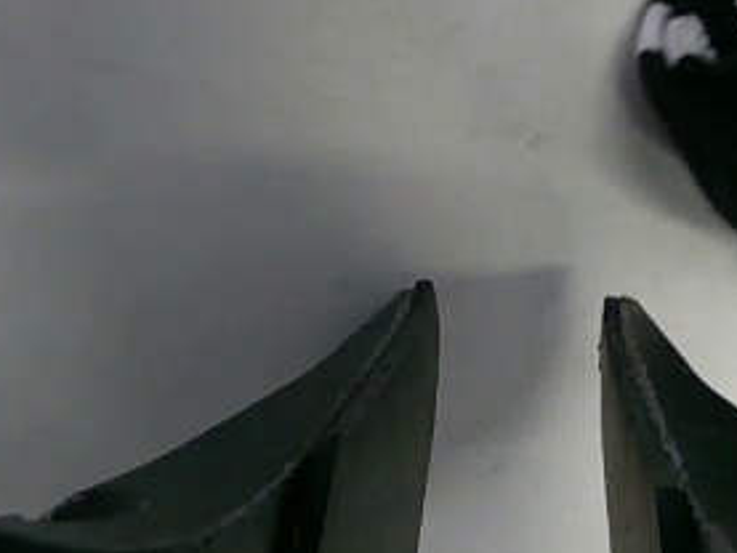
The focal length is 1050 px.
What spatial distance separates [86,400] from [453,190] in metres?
0.056

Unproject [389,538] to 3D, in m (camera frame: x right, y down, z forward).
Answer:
(0.003, 0.027, 0.110)

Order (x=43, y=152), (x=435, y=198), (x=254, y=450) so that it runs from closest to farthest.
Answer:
1. (x=254, y=450)
2. (x=43, y=152)
3. (x=435, y=198)

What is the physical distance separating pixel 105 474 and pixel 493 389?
0.193 feet

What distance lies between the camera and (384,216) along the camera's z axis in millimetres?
147

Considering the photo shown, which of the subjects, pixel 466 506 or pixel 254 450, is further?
pixel 466 506

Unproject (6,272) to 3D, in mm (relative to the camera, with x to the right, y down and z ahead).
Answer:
(-40, -1, 128)

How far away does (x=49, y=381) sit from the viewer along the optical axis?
0.442ft

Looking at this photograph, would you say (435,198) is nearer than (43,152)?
No

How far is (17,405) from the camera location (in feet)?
0.439

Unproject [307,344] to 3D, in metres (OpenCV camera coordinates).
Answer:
(-0.008, 0.009, 0.149)

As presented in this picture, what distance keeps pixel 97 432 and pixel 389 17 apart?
6.4 centimetres

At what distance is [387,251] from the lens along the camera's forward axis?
0.149m

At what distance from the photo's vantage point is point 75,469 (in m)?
0.140

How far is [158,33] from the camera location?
12.5cm

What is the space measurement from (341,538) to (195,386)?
6.1cm

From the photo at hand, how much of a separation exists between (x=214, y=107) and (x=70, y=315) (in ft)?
0.098

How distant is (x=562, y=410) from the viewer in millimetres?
176

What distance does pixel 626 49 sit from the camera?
0.156 meters

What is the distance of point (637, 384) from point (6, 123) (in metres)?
0.074

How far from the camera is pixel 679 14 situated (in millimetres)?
157

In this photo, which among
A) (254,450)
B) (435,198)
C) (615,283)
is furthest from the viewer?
(615,283)
